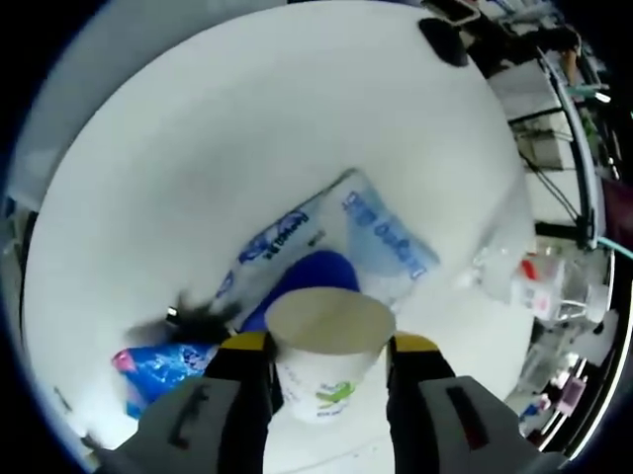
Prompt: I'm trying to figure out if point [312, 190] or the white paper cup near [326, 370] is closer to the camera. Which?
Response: The white paper cup near [326, 370].

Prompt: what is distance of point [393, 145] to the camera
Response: 16 centimeters.

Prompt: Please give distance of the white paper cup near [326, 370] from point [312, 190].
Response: 12 centimeters.

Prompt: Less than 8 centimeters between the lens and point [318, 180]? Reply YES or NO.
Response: NO.

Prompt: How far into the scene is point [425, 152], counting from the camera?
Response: 17 centimeters.

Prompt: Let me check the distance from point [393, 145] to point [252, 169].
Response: 12 centimeters.

